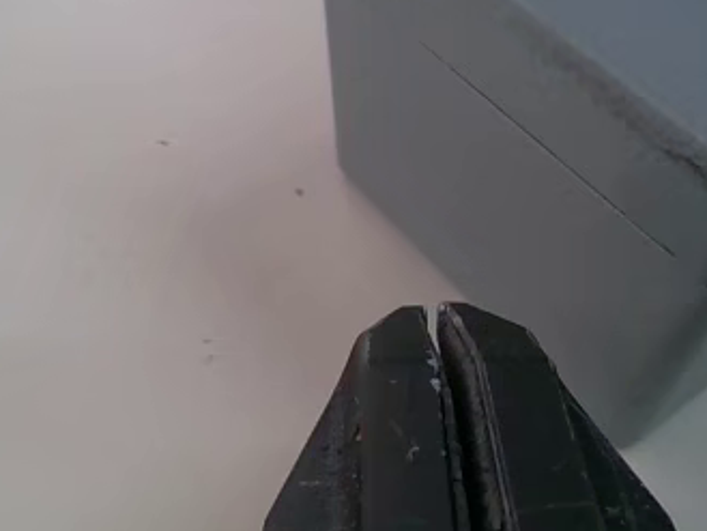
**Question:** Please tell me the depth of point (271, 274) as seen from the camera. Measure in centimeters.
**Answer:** 14.1

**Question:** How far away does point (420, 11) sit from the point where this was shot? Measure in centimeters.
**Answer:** 10.7

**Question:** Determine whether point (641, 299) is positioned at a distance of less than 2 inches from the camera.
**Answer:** no

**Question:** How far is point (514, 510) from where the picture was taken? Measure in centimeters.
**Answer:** 6.2

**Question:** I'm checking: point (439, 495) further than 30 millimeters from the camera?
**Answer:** yes

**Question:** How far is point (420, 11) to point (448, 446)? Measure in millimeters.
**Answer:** 60

